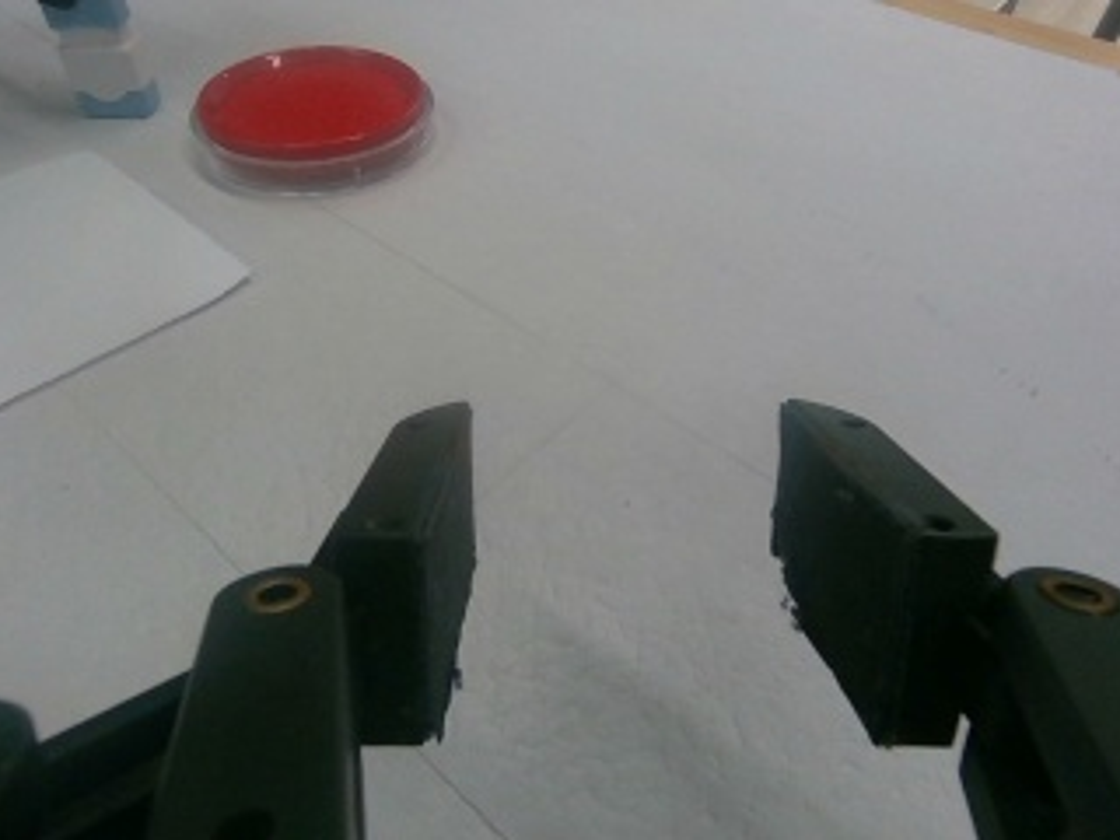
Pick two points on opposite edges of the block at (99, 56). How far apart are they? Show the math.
Real size ≈ 2.5 cm
Edges: (64, 69), (133, 45)
Apparent size = sqrt((133 - 64)^2 + (69 - 45)^2) = 73 px
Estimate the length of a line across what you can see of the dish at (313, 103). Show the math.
Real size ≈ 7.5 cm
Edges: (194, 119), (428, 119)
Apparent size = 428 - 194 = 234 px
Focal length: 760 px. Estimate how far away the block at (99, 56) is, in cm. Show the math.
Distance from the camera = focal length * real size / apparent size = 760 * 2.5 / 73 = 26.0 cm
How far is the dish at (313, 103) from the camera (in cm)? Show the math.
Distance from the camera = focal length * real size / apparent size = 760 * 7.5 / 234 = 24.4 cm
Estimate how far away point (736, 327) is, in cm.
20.6
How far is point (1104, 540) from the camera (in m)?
0.16
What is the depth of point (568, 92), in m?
0.29
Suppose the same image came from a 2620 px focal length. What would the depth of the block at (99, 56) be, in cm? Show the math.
Distance from the camera = focal length * real size / apparent size = 2620 * 2.5 / 73 = 89.7 cm
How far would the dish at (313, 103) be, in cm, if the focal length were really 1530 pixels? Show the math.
Distance from the camera = focal length * real size / apparent size = 1530 * 7.5 / 234 = 49.0 cm
